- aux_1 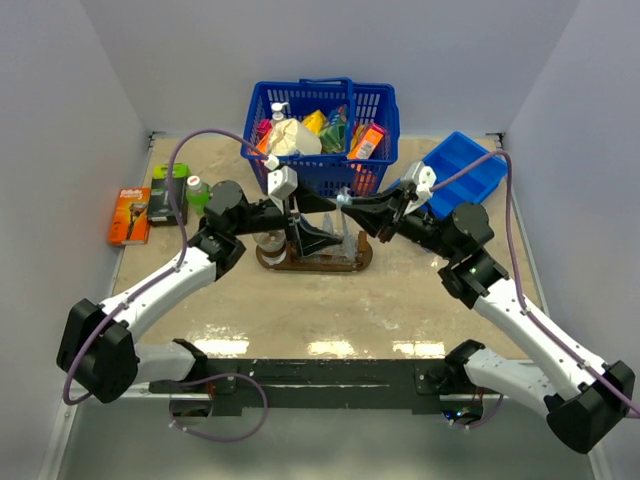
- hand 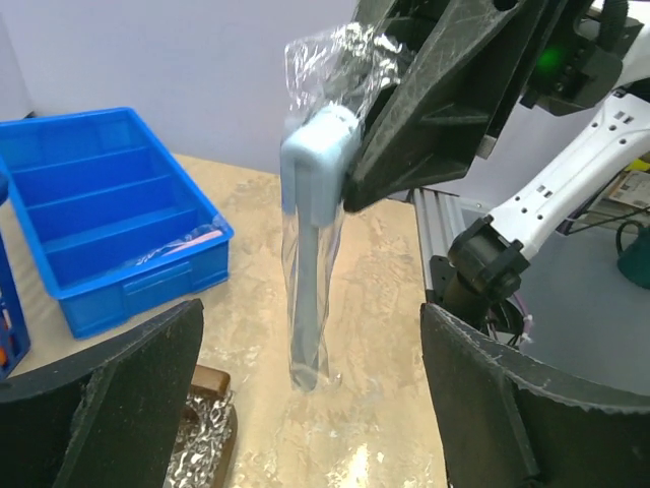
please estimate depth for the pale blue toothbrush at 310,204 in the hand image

105 mm

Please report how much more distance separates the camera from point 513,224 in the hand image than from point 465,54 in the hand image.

335 mm

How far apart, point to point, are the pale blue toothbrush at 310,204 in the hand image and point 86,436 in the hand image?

71 mm

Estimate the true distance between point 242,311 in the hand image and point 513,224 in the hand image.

342 mm

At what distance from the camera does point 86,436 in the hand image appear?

77 mm

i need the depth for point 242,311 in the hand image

503 mm

